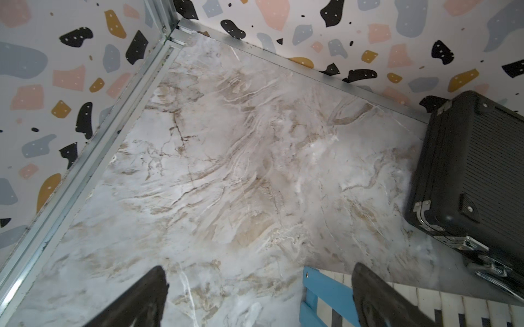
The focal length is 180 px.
Q: From fingertips to the black briefcase at (467, 175), what's the distance? Roughly is fine.
A: Roughly 293 mm
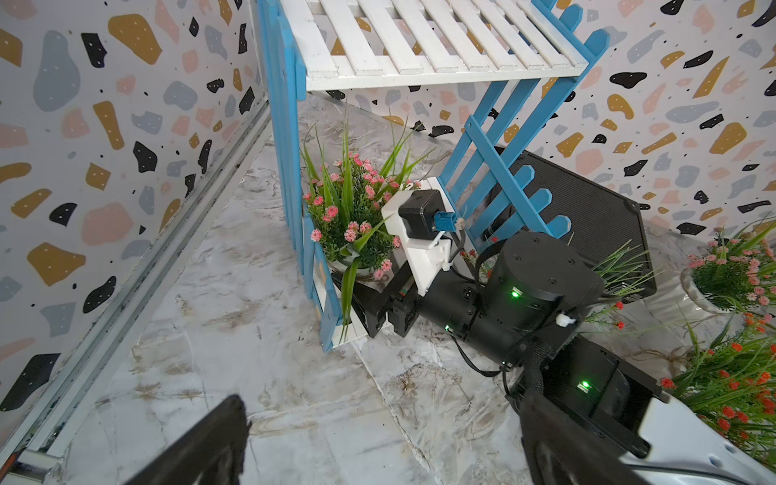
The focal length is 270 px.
Q: From fingertips to the pink plant at (353, 218), what's the distance? Roughly is fine.
A: Roughly 184 mm
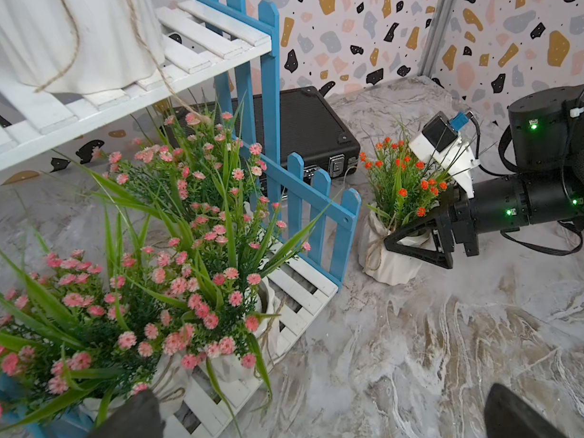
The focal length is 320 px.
Q: From fingertips to the orange-red plant at (399, 185), what's the distance? Roughly is fine.
A: Roughly 297 mm
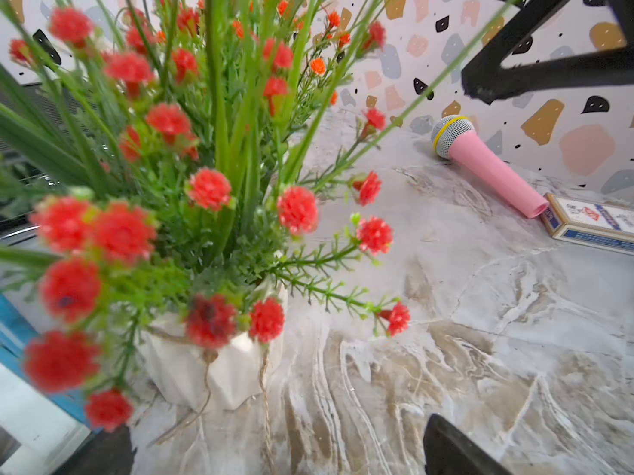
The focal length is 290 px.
Q: From fingertips to the pink toy microphone at (486, 170), what's the distance? Roughly is fine.
A: Roughly 405 mm
